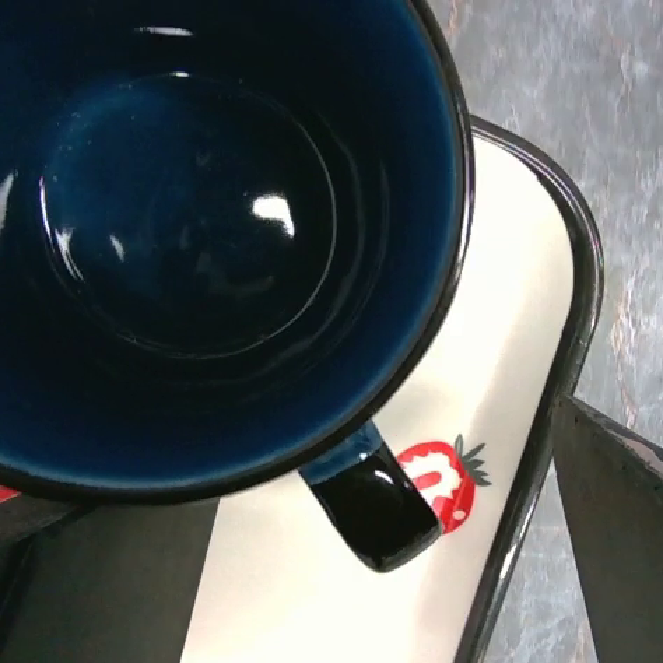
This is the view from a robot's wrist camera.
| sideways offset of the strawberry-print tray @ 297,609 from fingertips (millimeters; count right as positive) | -28 |
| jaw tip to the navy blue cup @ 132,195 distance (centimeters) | 7.8 |
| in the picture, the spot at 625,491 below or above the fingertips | below |
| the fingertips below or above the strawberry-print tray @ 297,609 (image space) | above |
